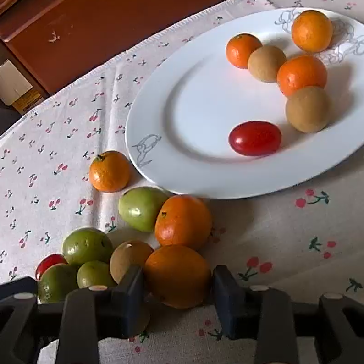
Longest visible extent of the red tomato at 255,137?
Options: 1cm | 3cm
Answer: 3cm
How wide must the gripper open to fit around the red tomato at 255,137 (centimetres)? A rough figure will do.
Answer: 2cm.
